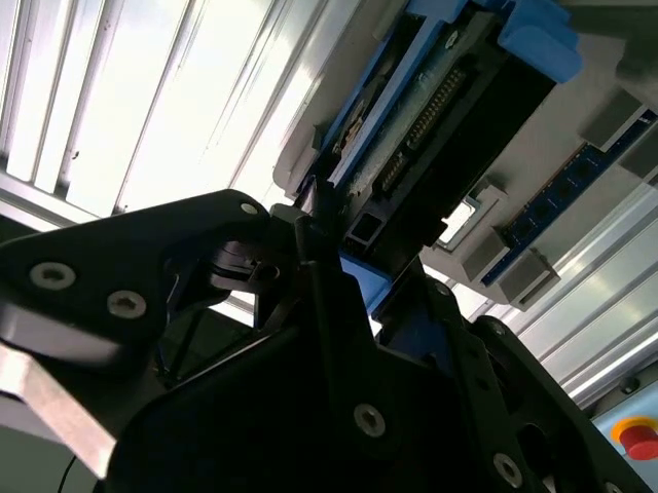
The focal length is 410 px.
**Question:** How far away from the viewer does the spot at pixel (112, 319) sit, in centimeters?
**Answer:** 6.4 centimeters from the camera.

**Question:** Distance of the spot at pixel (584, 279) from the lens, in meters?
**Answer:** I'd say 0.312 meters.

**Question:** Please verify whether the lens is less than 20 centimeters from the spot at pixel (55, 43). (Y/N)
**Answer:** N

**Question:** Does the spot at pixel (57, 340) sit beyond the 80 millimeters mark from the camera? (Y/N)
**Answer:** N

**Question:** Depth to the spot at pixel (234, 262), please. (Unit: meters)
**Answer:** Maybe 0.103 meters.

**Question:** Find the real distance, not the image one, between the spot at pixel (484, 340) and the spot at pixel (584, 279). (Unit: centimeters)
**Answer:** About 25.0 centimeters.

